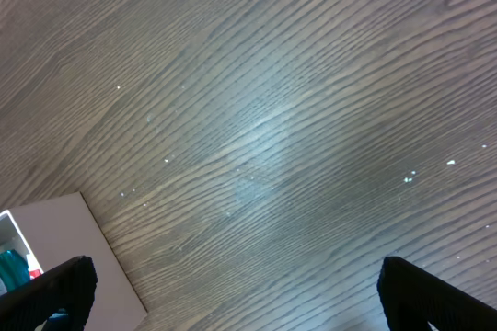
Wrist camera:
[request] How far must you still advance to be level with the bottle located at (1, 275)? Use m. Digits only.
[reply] 0.218
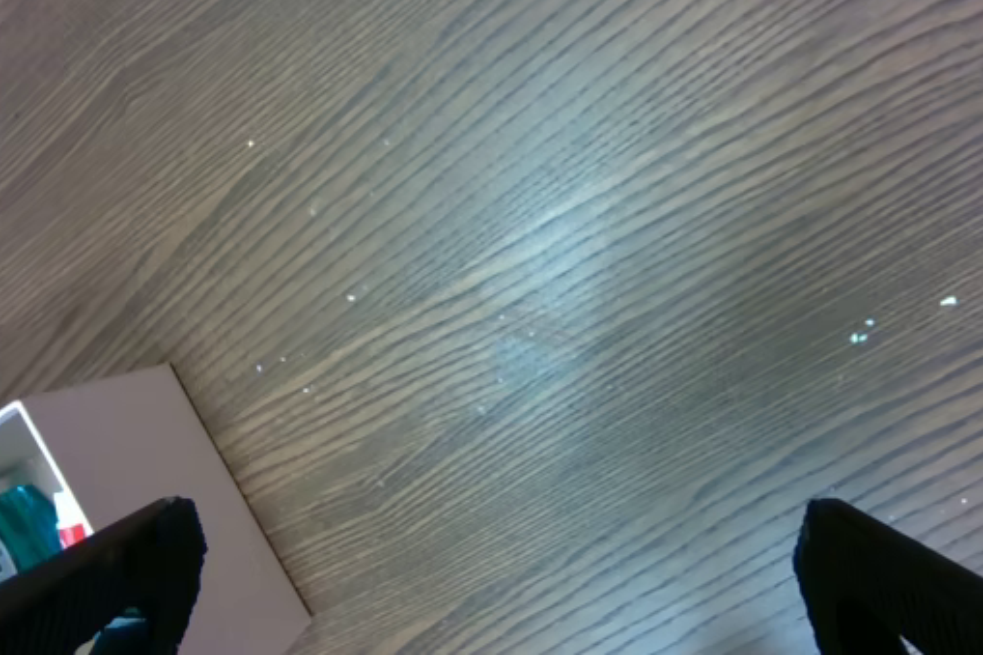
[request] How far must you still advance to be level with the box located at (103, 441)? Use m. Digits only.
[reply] 0.191
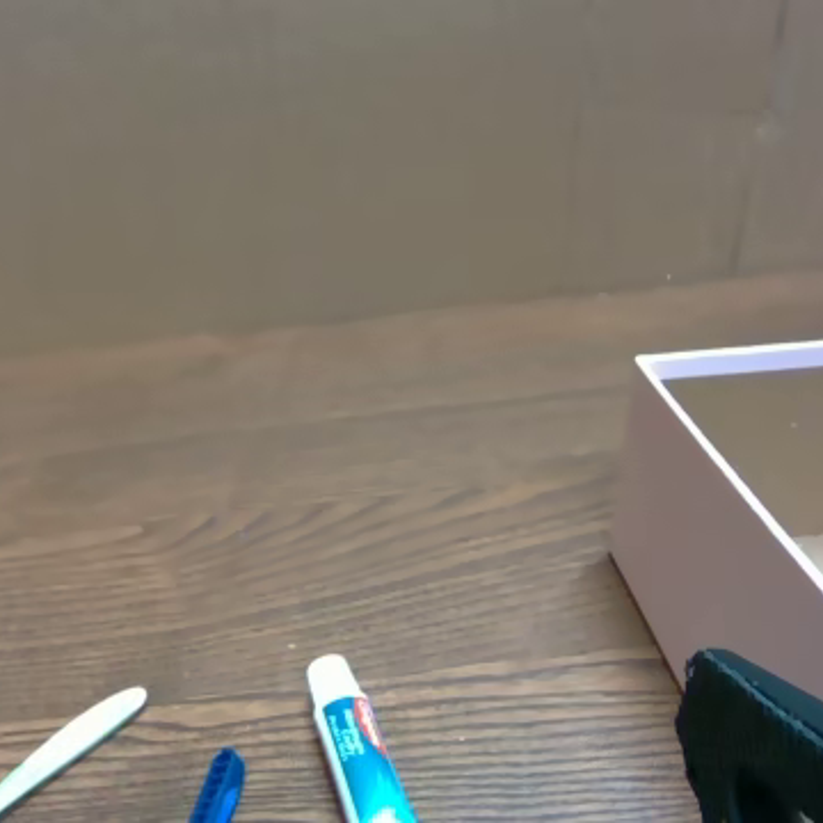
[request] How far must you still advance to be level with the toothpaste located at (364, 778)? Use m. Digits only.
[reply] 0.092
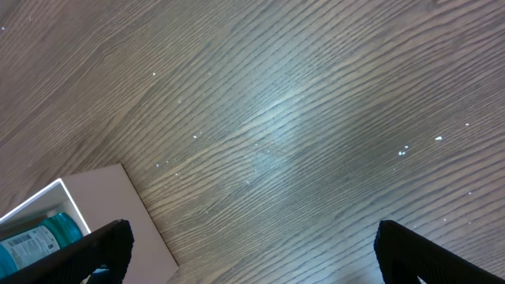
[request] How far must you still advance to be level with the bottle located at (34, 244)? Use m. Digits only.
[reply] 0.194
